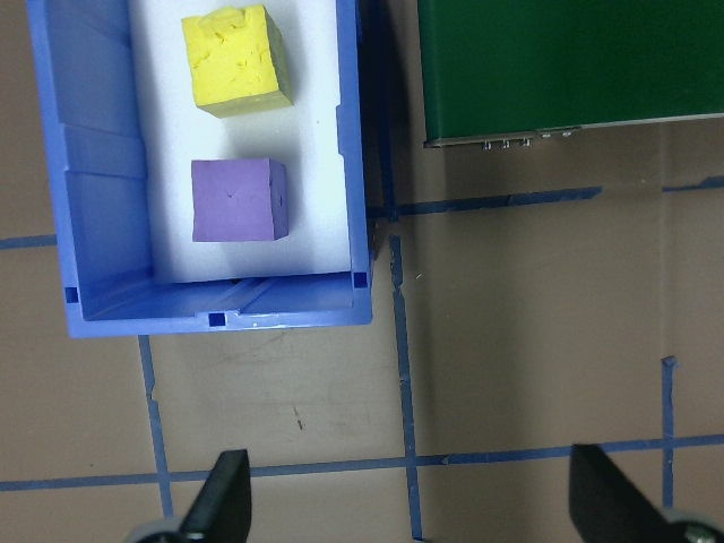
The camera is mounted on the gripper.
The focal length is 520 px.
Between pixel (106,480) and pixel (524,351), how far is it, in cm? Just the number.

42.8

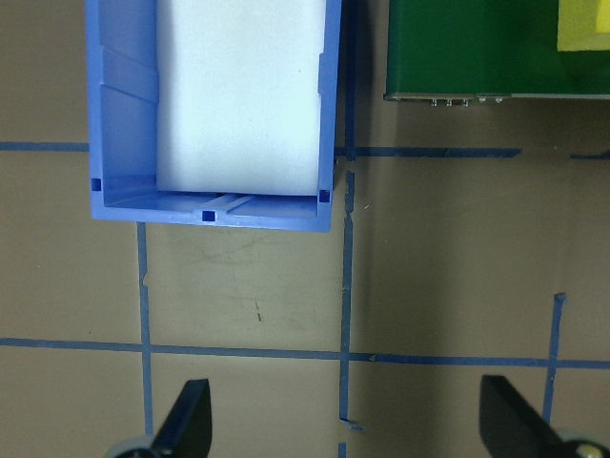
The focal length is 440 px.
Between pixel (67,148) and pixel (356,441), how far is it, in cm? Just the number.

49.1

